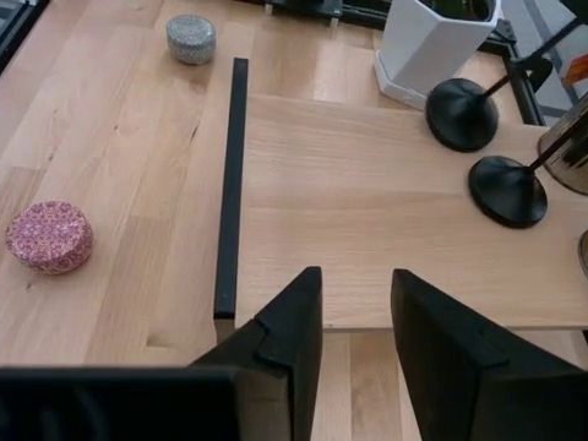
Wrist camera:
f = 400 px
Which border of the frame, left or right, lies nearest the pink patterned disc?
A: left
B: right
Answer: A
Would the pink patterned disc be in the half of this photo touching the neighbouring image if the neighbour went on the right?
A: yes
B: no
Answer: B
